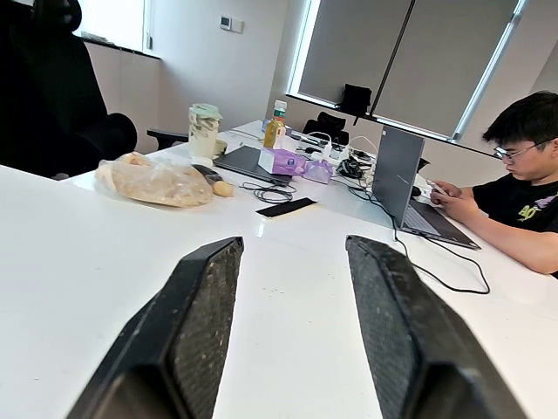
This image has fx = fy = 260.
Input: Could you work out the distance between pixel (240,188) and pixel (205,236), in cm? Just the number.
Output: 25.7
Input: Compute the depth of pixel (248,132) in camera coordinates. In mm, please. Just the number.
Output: 1371
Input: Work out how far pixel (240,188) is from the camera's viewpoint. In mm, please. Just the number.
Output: 675
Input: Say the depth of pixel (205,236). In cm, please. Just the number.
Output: 44.4
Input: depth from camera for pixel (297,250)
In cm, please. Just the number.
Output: 48.6
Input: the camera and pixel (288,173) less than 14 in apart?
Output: No.
